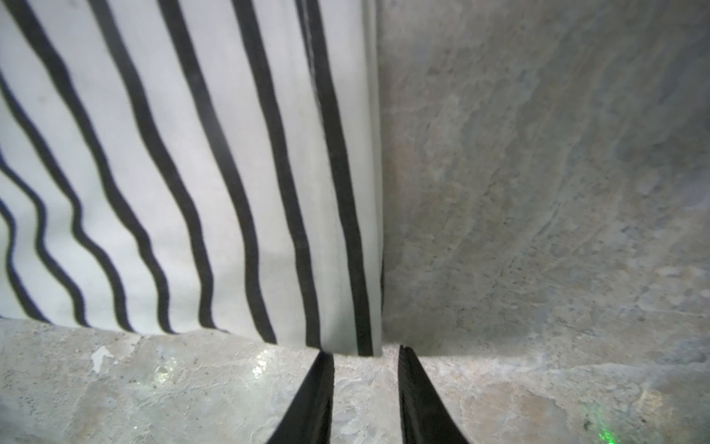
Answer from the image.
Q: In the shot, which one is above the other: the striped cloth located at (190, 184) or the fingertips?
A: the striped cloth located at (190, 184)
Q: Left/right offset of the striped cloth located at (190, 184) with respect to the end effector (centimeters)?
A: left: 5.0
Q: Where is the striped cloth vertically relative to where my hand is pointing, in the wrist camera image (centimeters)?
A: up: 6.4
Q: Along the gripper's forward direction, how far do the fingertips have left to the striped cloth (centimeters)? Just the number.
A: 0.7
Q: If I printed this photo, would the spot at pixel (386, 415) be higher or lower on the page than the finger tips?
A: lower
